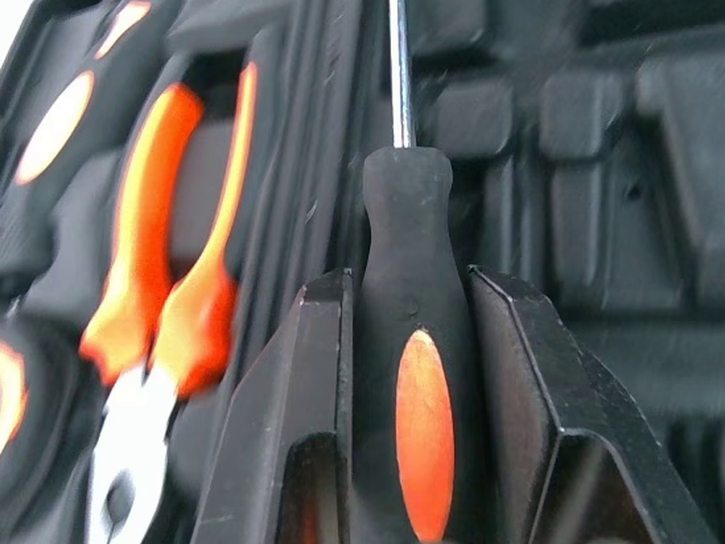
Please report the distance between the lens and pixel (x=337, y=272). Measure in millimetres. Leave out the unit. 94
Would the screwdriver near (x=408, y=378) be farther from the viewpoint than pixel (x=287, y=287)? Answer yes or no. no
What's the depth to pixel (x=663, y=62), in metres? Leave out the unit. 0.099
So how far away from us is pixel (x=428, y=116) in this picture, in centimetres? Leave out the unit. 11.7
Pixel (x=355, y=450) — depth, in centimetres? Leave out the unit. 7.6
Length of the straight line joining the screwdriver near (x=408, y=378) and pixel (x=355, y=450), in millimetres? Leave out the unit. 13
